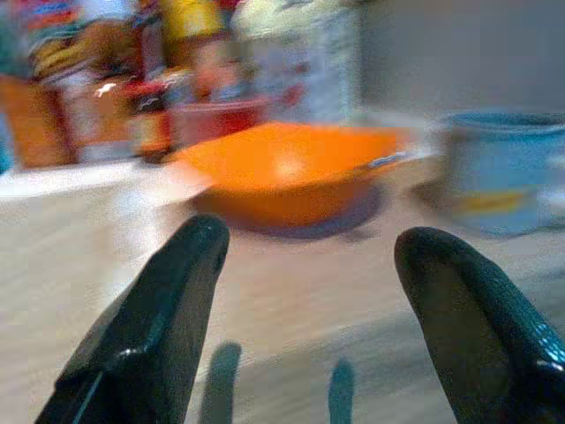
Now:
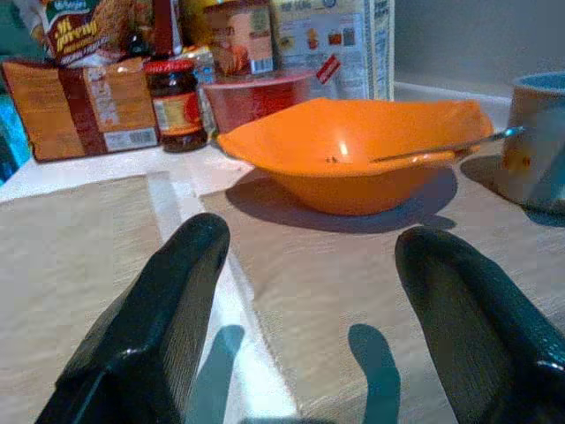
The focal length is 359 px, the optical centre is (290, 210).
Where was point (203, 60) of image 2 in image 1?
[177, 84]
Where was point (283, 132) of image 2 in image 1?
[237, 151]
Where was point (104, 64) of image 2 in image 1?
[86, 84]
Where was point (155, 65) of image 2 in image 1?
[133, 87]
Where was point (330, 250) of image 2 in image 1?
[258, 252]
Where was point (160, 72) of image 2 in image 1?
[136, 93]
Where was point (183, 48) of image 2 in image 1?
[162, 70]
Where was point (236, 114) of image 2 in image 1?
[200, 133]
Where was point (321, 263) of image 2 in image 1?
[247, 262]
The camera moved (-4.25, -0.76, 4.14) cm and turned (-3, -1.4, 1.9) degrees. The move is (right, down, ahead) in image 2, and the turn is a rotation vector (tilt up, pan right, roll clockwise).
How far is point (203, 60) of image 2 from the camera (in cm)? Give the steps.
Match in image 1: (177, 84)
Lens distortion: small
Without the rotation = (177, 84) rotated by (3, 1.4, -1.9) degrees = (180, 67)
Parallax in x = 180 - 203 = -23 px
Pixels from centre = 180 - 290 = -110 px
Depth = (focal length × move right - pixels from centre × move ahead) / parallax = (359 × (-4.25) - (-110) × 4.14) / (-23) = (-1525.75 - (-455.4)) / (-23) = -1070.35 / (-23) = 46.5 cm
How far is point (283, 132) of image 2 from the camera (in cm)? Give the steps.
Match in image 1: (237, 151)
Lens distortion: small
Without the rotation = (237, 151) rotated by (3, 1.4, -1.9) degrees = (243, 133)
Parallax in x = 243 - 283 = -40 px
Pixels from centre = 243 - 290 = -47 px
Depth = (focal length × move right - pixels from centre × move ahead) / parallax = (359 × (-4.25) - (-47) × 4.14) / (-40) = (-1525.75 - (-194.58)) / (-40) = -1331.17 / (-40) = 33.3 cm
